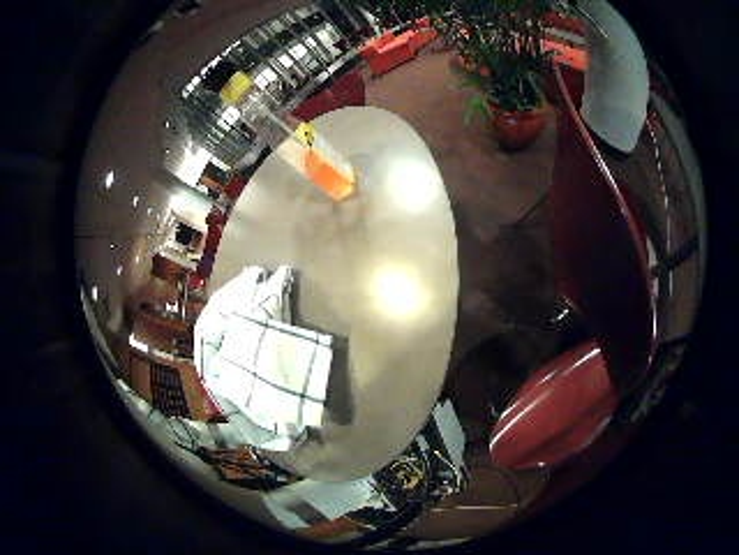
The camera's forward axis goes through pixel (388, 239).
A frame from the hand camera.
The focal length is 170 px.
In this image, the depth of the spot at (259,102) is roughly 0.11 m.
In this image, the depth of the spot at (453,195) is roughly 1.01 m.
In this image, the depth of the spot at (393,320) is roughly 0.14 m.
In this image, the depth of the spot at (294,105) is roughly 3.19 m.
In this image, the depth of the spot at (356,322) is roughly 0.15 m.
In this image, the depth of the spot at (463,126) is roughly 1.19 m.
